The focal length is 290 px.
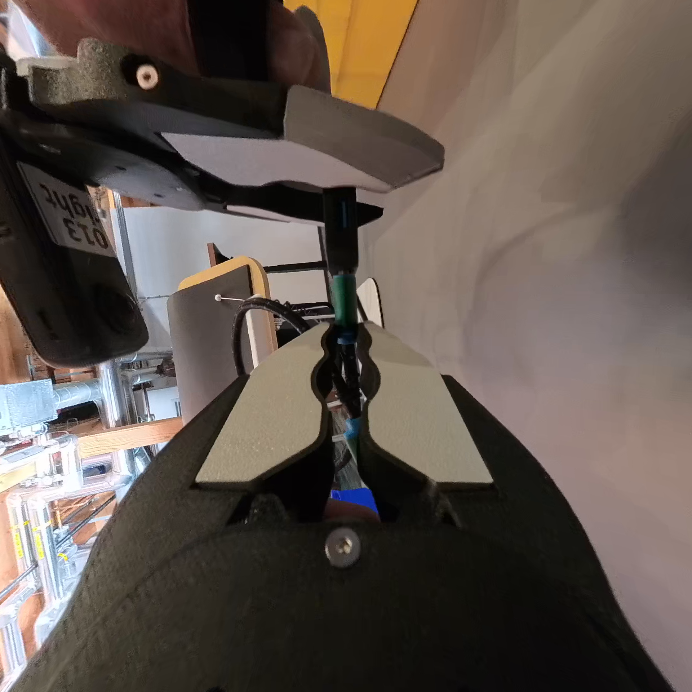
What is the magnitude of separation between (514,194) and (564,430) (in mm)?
129

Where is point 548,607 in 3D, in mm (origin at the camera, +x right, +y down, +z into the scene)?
(30, 38, 43)

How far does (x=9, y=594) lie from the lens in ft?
7.249

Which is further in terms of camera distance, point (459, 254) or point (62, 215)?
point (459, 254)

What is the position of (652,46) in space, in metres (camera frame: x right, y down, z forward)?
(0.102, -0.100, 0.096)

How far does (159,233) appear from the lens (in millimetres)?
4369

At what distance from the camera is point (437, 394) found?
3.36 inches

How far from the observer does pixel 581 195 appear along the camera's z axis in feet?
0.410

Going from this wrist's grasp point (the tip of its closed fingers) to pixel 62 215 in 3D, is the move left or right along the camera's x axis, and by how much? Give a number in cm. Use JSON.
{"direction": "left", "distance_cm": 11.3}

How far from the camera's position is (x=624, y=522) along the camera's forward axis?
0.417 feet

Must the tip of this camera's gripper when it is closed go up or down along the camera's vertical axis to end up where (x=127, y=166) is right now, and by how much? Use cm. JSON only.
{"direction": "up", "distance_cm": 5.7}

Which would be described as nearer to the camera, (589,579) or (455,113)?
(589,579)

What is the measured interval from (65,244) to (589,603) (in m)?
0.181

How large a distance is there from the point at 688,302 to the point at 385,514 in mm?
152

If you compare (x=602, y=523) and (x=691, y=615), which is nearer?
(x=691, y=615)

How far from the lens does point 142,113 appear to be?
8.2 centimetres

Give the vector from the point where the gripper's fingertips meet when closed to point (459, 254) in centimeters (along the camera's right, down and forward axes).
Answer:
(8.3, -5.7, 7.0)

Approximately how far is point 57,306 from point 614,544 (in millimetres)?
256

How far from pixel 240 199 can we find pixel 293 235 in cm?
500.8

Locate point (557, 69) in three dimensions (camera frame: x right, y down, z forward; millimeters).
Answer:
(92, -121, 127)

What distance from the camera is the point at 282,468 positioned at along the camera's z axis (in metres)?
0.065

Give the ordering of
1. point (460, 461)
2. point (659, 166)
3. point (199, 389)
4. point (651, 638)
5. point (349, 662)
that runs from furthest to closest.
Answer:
point (199, 389), point (651, 638), point (659, 166), point (460, 461), point (349, 662)

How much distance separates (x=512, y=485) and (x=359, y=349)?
7.4cm

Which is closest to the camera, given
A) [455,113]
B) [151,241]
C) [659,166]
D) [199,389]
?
[659,166]

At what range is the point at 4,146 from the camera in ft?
0.325

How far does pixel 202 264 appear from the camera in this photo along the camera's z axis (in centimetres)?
450.5

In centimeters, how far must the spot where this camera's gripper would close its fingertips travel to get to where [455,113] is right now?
17.2
